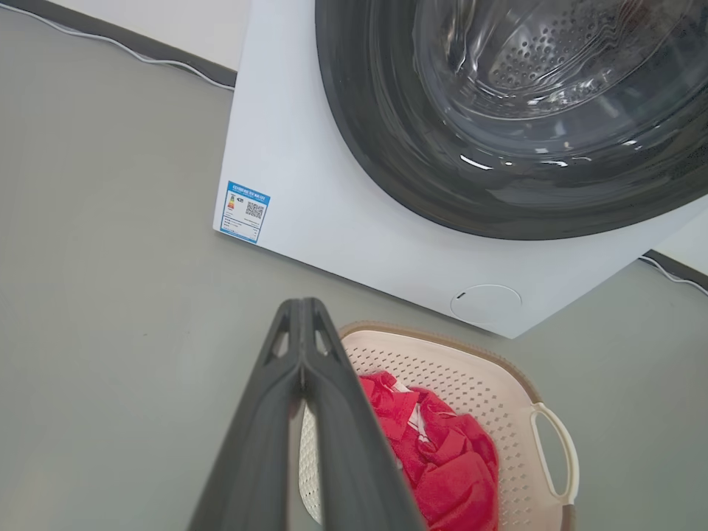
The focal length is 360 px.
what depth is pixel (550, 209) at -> 48.0 centimeters
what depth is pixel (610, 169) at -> 45.5 centimeters
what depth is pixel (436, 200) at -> 47.1 centimeters
